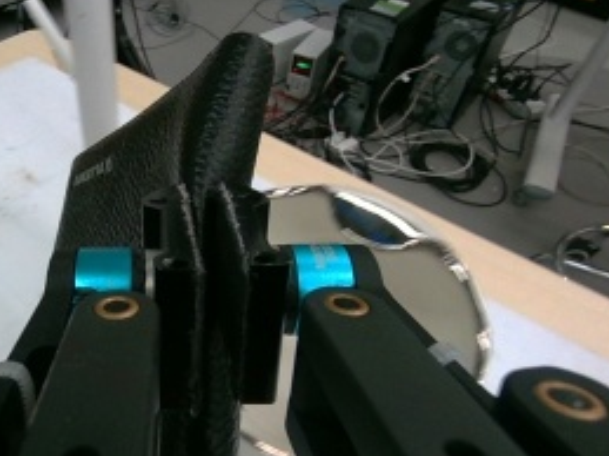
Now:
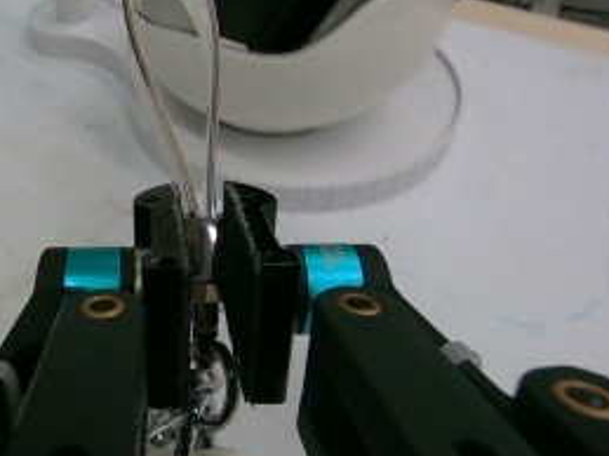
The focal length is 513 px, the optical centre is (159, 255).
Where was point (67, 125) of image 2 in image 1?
hidden
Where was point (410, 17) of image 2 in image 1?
hidden
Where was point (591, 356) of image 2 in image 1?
out of view
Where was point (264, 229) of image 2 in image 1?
on the gripper
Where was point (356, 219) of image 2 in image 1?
out of view
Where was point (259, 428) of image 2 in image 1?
out of view
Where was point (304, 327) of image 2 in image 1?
on the gripper
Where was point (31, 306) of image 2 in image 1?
on the gripper
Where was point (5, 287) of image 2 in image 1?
out of view
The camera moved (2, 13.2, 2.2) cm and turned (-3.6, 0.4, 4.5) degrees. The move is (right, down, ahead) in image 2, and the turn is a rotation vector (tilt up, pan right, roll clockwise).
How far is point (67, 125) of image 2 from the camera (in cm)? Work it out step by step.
Same point in image 1: hidden, so can't triangulate
Estimated depth ~ 26.8 cm
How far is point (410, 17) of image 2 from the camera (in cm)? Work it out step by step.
Same point in image 1: hidden, so can't triangulate
Estimated depth ~ 17.1 cm
